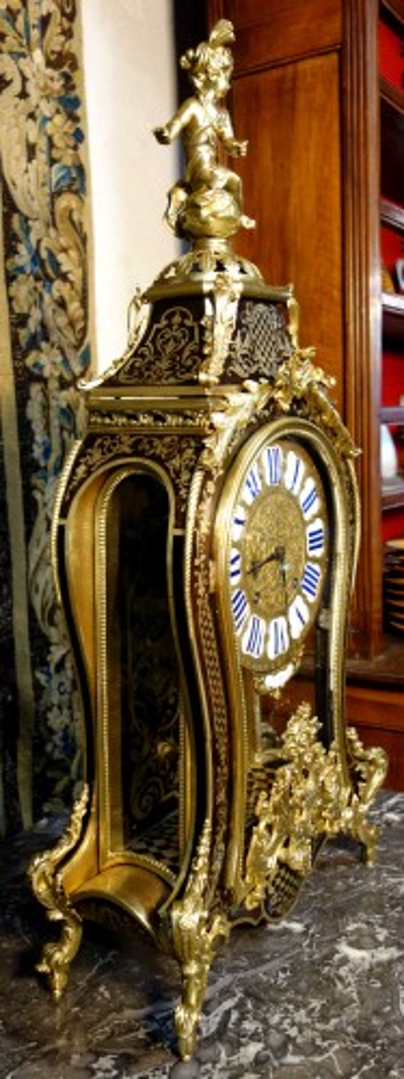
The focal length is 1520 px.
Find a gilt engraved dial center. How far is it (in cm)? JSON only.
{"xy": [273, 551], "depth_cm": 138.9}
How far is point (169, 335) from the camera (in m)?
1.343
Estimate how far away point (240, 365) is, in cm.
133.7
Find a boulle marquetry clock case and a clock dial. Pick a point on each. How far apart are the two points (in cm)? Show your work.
Boulle marquetry clock case: at (204, 601), depth ≈ 127.9 cm
Clock dial: at (277, 557), depth ≈ 139.6 cm
Gap across the image ≈ 7.6 cm
Depth gap = 139.6 − 127.9 = 11.7 cm
Total distance = √(gap across the image² + depth gap²) = √(7.6² + 11.7²) = 14.0 cm
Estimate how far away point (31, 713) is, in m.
1.696
